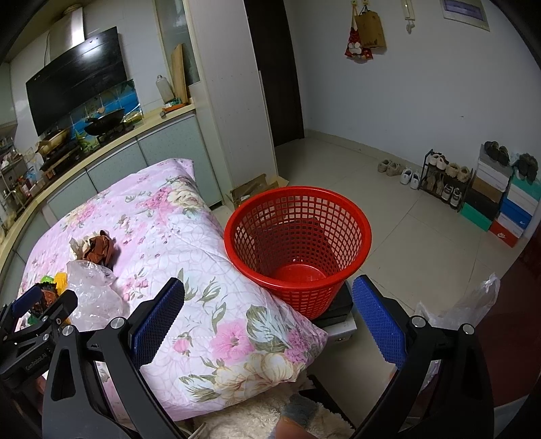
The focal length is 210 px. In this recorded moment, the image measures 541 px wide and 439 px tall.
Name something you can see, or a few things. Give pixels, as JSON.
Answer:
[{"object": "red mesh basket", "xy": [298, 236]}]

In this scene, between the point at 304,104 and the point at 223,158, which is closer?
the point at 223,158

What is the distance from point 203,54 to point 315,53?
1.49 metres

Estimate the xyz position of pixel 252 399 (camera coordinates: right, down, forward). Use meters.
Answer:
(-0.017, 0.182, 0.155)

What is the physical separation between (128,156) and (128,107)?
0.64 m

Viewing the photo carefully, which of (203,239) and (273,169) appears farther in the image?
(273,169)

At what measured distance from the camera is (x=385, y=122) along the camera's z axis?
1.50 m

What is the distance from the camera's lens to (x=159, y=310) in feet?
0.26

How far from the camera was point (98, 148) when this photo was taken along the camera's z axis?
0.90m

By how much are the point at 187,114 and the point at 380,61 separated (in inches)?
61.67

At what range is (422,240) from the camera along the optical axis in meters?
0.98

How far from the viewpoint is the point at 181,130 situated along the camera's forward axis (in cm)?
108.2

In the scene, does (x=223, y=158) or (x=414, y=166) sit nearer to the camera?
(x=223, y=158)

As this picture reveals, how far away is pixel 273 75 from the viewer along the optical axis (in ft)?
5.87

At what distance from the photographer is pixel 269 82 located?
182.3 centimetres

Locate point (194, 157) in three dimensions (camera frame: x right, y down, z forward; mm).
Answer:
(-471, -411, 1230)

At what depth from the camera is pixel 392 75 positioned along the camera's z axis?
3.755 ft

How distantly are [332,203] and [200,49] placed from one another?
945 millimetres
